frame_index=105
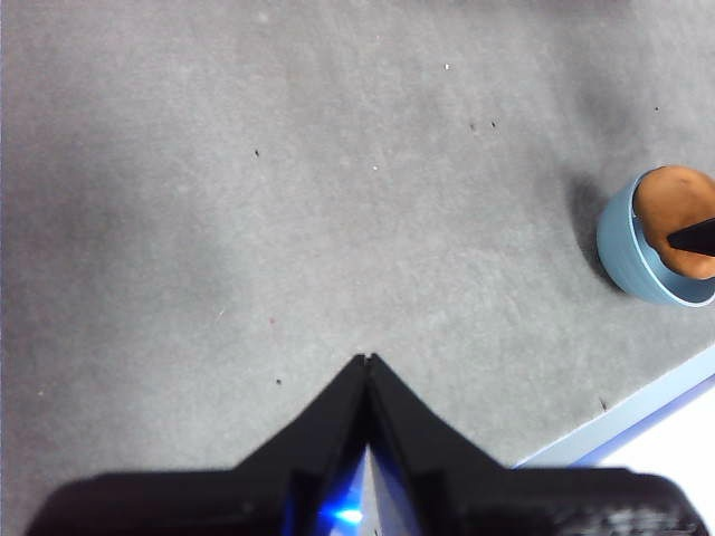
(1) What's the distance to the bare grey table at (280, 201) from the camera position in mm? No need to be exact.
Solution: 329
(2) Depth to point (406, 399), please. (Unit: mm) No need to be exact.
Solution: 103
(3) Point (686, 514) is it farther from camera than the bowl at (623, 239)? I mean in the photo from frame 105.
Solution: nope
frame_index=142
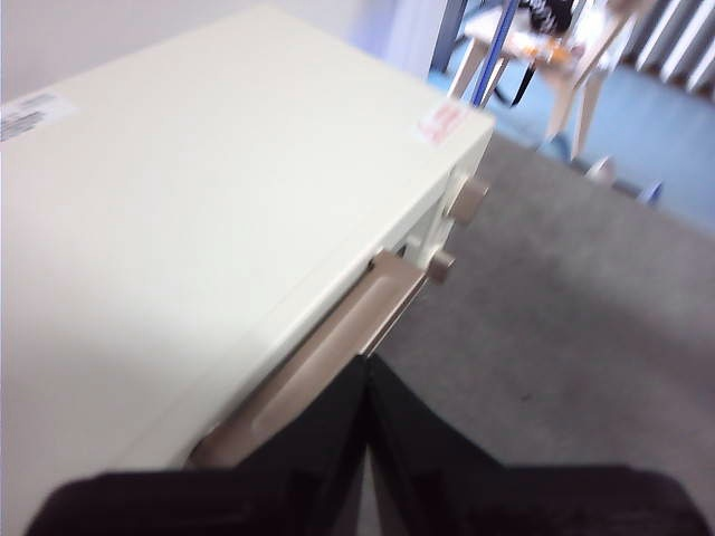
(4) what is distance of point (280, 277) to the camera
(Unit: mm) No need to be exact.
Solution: 232
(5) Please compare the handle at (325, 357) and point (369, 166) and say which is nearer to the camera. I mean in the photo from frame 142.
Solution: handle at (325, 357)
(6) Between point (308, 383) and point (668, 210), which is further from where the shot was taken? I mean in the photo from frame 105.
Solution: point (668, 210)
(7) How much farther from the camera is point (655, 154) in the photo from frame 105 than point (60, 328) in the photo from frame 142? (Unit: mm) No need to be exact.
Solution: 332
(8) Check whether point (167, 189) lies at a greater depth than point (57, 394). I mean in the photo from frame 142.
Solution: yep
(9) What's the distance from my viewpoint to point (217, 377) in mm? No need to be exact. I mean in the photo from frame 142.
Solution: 197
